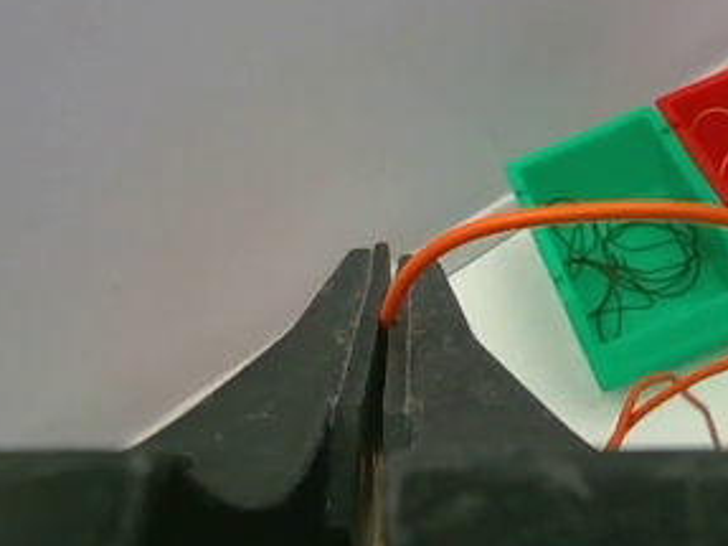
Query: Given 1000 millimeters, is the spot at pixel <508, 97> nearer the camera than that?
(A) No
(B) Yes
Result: B
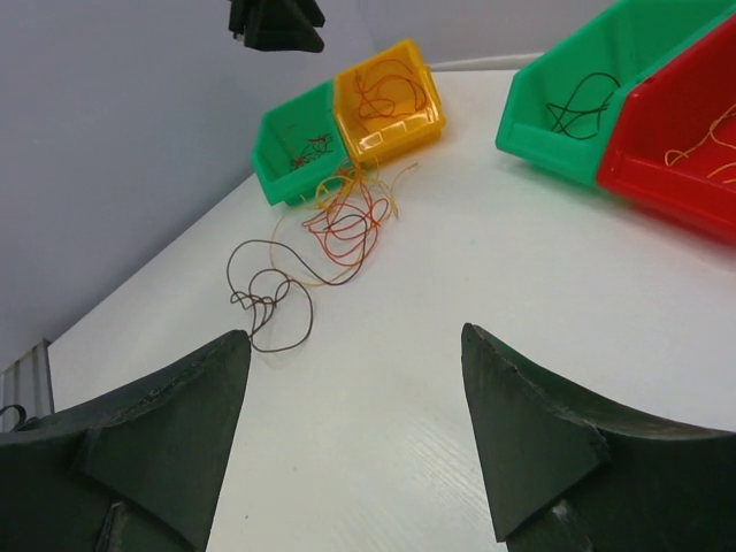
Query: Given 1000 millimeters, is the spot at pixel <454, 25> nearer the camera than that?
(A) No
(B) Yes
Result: B
